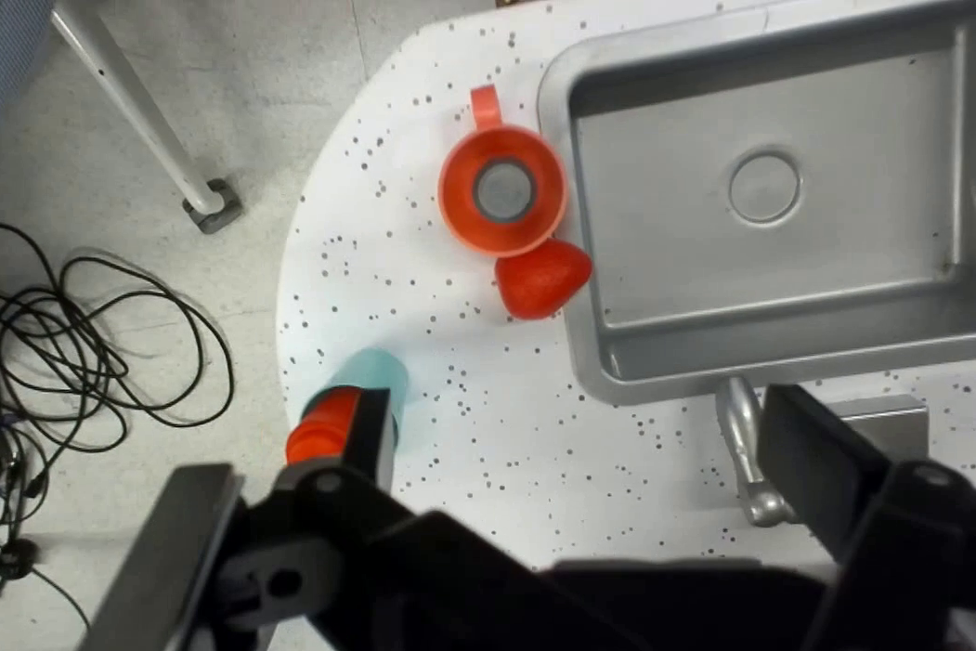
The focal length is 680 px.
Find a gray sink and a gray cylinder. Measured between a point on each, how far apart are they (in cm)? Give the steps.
Gray sink: pixel (856, 224), depth ≈ 39.5 cm
Gray cylinder: pixel (505, 191), depth ≈ 29.1 cm
Offset in the image plane ≈ 21.0 cm
Depth offset = 39.5 - 29.1 = 10.4 cm
Total distance = sqrt(offset in the image plane^2 + depth offset^2) = sqrt(21.0^2 + 10.4^2) = 23.4 cm
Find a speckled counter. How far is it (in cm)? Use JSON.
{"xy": [484, 390], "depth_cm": 38.2}
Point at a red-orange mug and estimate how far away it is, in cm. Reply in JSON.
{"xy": [462, 213], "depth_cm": 31.2}
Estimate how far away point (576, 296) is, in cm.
35.7
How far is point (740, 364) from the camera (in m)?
0.368
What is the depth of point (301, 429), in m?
0.304
